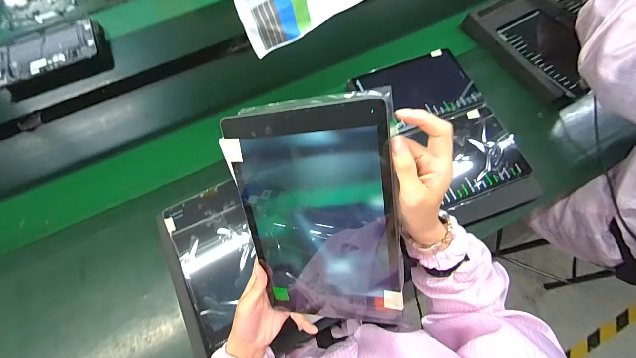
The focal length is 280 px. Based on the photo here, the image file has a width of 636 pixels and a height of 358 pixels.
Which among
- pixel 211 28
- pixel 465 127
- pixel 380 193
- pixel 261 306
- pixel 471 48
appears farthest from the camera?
pixel 211 28

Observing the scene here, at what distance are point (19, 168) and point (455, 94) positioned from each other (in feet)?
3.25

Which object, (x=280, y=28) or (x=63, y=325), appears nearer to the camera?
(x=280, y=28)

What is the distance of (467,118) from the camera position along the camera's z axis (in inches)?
23.02

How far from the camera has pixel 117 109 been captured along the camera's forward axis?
26.17 inches

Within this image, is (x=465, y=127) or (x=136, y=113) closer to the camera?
(x=465, y=127)

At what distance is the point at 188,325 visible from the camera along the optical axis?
44.0 centimetres

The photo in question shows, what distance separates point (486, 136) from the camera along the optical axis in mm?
563

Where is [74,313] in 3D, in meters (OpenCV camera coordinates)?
(-0.402, 0.222, 0.459)

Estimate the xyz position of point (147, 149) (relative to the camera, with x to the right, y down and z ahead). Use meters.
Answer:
(-0.333, -0.057, 0.545)

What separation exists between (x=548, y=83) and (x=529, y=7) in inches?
12.28

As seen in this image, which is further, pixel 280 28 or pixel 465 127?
pixel 465 127

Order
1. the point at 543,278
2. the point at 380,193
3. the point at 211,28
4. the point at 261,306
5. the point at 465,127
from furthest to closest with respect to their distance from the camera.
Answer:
the point at 543,278 > the point at 211,28 > the point at 465,127 > the point at 261,306 > the point at 380,193

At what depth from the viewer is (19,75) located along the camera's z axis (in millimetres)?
673

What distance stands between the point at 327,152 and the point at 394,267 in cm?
13.7

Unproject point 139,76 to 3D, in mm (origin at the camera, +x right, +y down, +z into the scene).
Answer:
(-492, -281, 766)

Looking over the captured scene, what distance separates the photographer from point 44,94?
0.68 m

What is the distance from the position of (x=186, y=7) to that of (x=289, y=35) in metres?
0.65

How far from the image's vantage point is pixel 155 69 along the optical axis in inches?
30.78

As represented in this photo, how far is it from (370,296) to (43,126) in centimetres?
81.8

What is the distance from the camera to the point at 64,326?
0.45 metres

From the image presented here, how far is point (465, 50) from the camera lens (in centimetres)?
74.3

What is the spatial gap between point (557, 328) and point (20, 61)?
1838 millimetres
